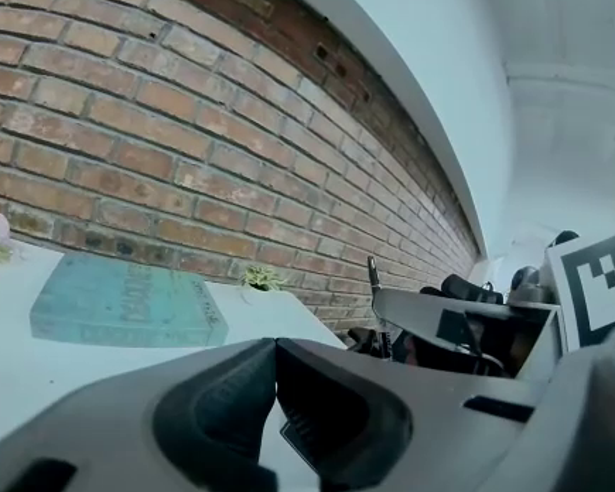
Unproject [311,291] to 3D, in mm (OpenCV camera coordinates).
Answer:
(15, 150, 692)

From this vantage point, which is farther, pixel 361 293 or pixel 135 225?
pixel 361 293

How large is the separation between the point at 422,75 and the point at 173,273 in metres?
0.781

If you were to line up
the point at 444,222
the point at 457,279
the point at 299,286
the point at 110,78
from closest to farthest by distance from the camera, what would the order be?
the point at 110,78, the point at 299,286, the point at 457,279, the point at 444,222

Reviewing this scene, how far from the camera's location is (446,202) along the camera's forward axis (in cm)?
117.6

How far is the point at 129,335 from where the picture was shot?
18.7 centimetres

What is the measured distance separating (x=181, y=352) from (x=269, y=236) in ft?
1.107

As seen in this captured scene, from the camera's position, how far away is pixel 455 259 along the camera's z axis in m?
1.771

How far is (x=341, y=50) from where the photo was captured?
0.450m

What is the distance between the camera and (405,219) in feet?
2.985

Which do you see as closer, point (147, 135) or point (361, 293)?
point (147, 135)

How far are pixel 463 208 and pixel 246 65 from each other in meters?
1.558

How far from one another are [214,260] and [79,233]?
28.4 centimetres

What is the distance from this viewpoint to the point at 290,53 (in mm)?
380

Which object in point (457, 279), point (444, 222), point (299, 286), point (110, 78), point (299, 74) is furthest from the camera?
point (444, 222)

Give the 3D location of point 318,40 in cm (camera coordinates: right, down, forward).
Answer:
(4.8, -51.0, 40.4)

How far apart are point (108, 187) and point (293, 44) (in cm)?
50.2

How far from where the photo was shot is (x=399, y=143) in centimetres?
71.9

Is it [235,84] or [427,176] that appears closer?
[235,84]

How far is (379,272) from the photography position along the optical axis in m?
0.925

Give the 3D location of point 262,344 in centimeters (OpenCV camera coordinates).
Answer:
(-2.1, 4.9, 9.9)

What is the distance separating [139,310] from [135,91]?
0.366 meters

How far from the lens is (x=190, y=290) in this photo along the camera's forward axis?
32.1 cm
